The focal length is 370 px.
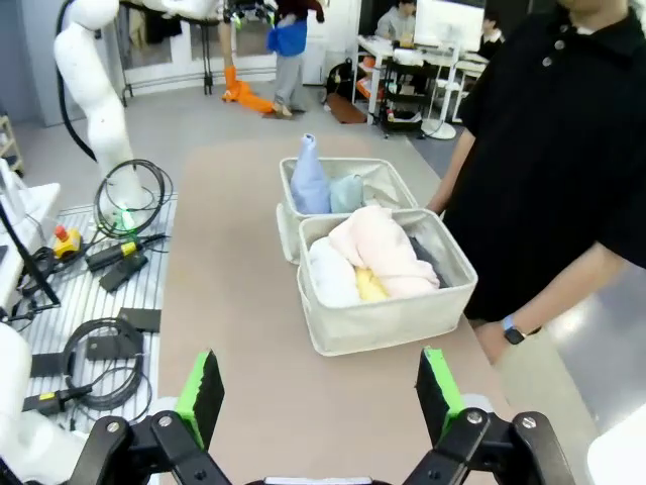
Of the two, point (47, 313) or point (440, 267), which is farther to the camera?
point (47, 313)

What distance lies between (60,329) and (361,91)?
336.4 centimetres

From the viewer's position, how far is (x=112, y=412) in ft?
2.073

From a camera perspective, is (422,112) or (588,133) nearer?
(588,133)

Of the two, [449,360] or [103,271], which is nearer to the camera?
[449,360]

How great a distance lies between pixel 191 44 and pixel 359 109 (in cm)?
215.8

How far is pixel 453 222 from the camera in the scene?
0.798 meters

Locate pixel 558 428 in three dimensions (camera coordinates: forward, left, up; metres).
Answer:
(1.348, -1.121, -0.849)

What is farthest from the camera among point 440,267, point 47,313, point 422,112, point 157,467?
point 422,112

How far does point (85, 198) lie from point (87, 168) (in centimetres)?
48.8

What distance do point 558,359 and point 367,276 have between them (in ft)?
5.351

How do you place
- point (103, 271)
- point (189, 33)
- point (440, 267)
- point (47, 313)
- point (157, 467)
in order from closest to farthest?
point (157, 467) → point (440, 267) → point (47, 313) → point (103, 271) → point (189, 33)

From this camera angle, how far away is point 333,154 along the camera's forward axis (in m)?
1.143

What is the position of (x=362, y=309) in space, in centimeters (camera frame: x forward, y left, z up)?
(54.5, -5.9, -8.9)

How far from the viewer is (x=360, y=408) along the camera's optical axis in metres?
0.557

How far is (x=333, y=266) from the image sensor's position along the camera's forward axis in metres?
0.652

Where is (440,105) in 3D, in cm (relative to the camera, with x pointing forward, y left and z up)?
(327.3, -114.2, 141.3)

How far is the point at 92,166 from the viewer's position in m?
2.655

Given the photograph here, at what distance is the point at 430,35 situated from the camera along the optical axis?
2806mm

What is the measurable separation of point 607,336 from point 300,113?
3212 mm

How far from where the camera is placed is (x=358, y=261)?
2.183 ft

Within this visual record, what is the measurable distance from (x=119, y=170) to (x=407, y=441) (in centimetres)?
97.5

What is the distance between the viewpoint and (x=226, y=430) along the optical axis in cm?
51.4
